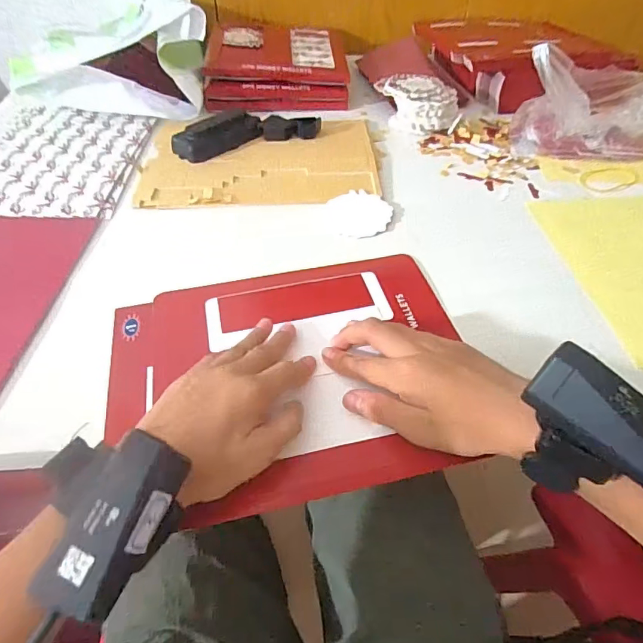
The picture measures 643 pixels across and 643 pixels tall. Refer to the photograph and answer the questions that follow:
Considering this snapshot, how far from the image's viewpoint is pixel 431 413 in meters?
0.279

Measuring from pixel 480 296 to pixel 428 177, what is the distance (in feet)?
0.642

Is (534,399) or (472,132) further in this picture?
(472,132)

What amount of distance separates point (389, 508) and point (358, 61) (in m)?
0.681

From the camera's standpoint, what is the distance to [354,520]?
1.164 feet

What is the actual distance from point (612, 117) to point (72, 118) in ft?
2.167

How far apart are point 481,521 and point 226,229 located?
0.633 m

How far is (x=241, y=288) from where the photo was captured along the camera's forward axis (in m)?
0.402

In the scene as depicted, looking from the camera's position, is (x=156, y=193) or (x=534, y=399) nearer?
(x=534, y=399)

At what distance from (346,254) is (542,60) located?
28.6 cm

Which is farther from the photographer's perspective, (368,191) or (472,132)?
(472,132)

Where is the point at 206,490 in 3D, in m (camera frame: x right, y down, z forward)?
(-0.063, 0.092, 0.256)

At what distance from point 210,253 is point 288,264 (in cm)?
7.7

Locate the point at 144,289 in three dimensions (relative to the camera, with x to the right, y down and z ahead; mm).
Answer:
(-154, -28, 406)

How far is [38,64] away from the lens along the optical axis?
549 millimetres

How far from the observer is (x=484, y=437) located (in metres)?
0.266

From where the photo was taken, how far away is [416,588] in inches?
13.05

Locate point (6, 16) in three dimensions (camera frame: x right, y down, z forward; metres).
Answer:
(-0.512, -0.496, 0.760)

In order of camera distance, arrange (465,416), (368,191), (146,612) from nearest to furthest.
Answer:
(465,416) → (146,612) → (368,191)

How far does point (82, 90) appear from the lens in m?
0.575

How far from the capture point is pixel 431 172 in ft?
1.746

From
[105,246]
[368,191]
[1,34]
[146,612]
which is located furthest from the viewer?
[1,34]

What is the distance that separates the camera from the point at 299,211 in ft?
1.561
